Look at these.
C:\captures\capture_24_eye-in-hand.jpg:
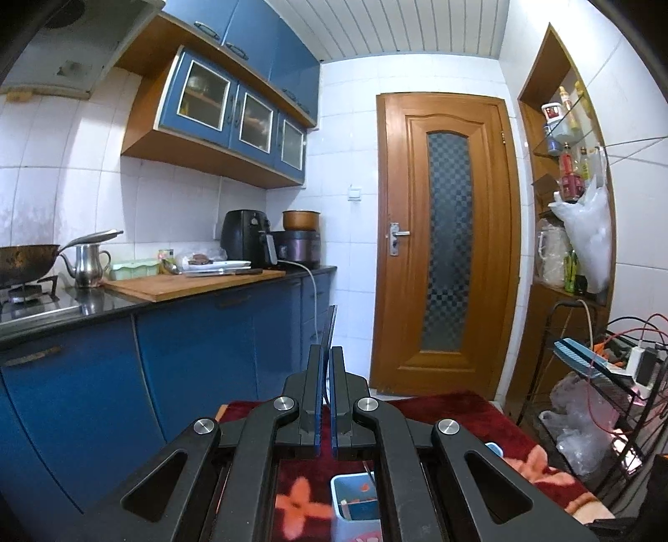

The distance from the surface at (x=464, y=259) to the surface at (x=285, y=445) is 1.45 m.
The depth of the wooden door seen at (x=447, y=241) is 1.29 m.
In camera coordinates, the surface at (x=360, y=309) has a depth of 1.57 m.
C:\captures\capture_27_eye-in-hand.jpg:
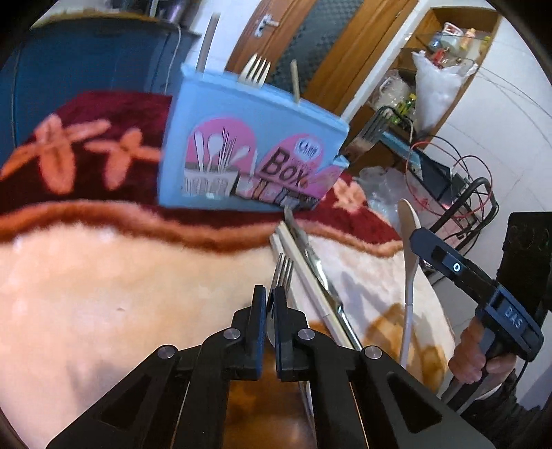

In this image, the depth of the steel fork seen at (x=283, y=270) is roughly 0.14 m.
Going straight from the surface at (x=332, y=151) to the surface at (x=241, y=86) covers 0.11 m.
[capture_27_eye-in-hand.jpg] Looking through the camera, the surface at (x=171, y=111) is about 0.12 m away.
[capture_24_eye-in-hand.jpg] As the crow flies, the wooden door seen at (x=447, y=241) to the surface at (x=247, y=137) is 1.15 m.
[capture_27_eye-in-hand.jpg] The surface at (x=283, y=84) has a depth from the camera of 1.11 m.
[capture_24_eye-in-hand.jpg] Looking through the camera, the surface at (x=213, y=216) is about 1.27 m away.
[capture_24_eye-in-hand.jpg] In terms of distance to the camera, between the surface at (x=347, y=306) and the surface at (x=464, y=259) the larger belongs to the surface at (x=347, y=306).
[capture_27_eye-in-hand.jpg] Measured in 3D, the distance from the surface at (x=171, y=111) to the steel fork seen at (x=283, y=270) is 0.14 m.
